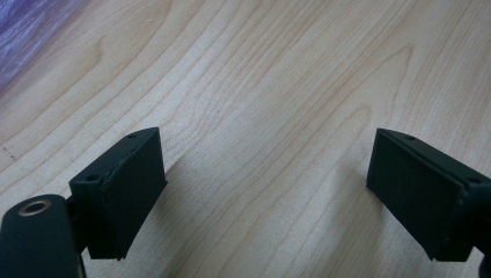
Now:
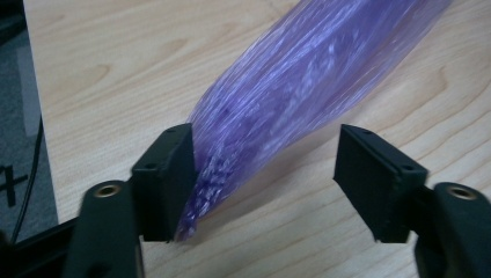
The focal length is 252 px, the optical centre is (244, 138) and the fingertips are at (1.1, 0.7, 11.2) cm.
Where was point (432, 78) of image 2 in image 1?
[87, 54]
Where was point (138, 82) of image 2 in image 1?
out of view
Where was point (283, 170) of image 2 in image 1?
out of view
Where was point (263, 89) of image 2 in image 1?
out of view
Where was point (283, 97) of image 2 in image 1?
out of view
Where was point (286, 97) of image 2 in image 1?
out of view
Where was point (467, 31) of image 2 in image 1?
out of view
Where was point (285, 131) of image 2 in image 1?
out of view
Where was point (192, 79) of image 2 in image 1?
out of view
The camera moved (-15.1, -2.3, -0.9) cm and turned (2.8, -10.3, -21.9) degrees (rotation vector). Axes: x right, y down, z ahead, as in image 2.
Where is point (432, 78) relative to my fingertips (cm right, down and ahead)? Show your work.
In image 1: (87, 54)
Lens distortion: small
With the camera's turn undone = (87, 54) rotated by (-2.8, 10.3, 21.9) degrees = (180, 34)
Shift in x = 180 − 432 = -252 px
Pixels from centre = 180 − 244 = -64 px
Depth = (focal length × move right − pixels from centre × move ahead) ÷ shift = (252 × (-15.1) − (-64) × (-0.9)) ÷ (-252) = (-3805.2 − 57.6) ÷ (-252) = -3862.8 ÷ (-252) = 15.3 cm
Right of the camera ≈ 11.6 cm
Down from the camera ≈ -3.7 cm
Offset = (right, down, depth) − fingertips = (11.6, -3.7, 15.3) − (1.1, 0.7, 11.2) = (10.5, -4.4, 4.1) cm
Between the fingers? no
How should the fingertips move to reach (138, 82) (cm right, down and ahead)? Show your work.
In image 1: out of view, so can't triangulate
Depth by eye ≈ 14.7 cm
Right of the camera = (x − centre x) × depth ÷ focal length = (138 − 244) × 14.7 ÷ 252 = -6.2 cm
Down from the camera = (y − centre y) × depth ÷ focal length = (82 − 138) × 14.7 ÷ 252 = -3.3 cm
Offset = (right, down, depth) − fingertips = (-6.2, -3.3, 14.7) − (1.1, 0.7, 11.2) = (-7.3, -4.0, 3.5) cm
Between the fingers? no
